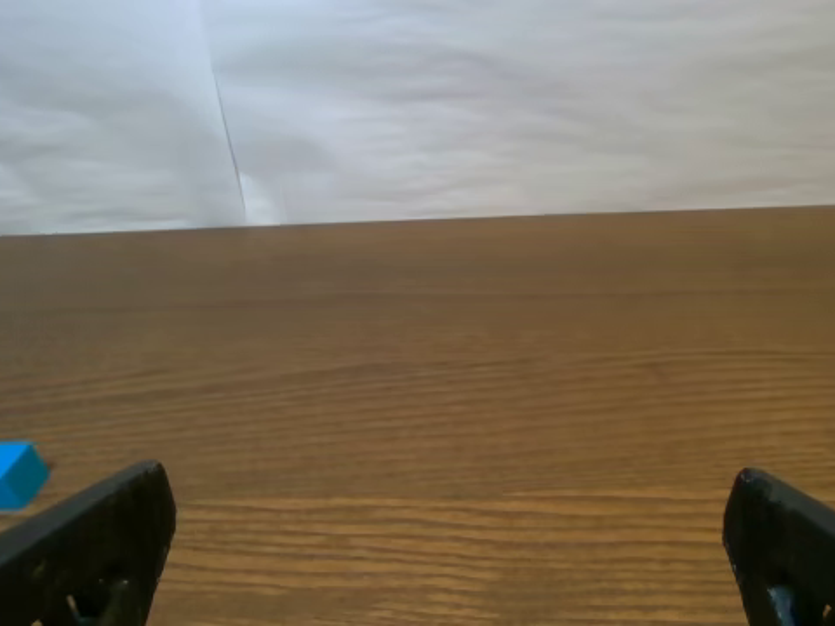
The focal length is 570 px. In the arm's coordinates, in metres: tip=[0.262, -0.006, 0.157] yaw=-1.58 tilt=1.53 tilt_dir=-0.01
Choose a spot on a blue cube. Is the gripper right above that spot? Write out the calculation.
Blue cube: at (4, 473)
Where the gripper would land: below the image
Offset right in the image ≈ -0.249 m
Offset up in the image ≈ 0.148 m
Image right, in the arm's axes = (cos(yaw), sin(yaw)) = (cos(-1.58), sin(-1.58)) = (-0.009, -1.000)
Image up, in the arm's axes = (-sin(yaw), cos(yaw)) = (1.000, -0.009)
Move = offset right * image right + offset up * image up = -0.249 * (-0.009, -1.000) + 0.148 * (1.000, -0.009) = (0.150, 0.248) m
Goal = tip + move = (0.262, -0.006) + (0.150, 0.248) = (0.412, 0.242) m
Distance to move = sqrt(0.150^2 + 0.248^2) = 0.290 m
Lined up (within 0.02 m)? 0.290 >= 0.02, so no
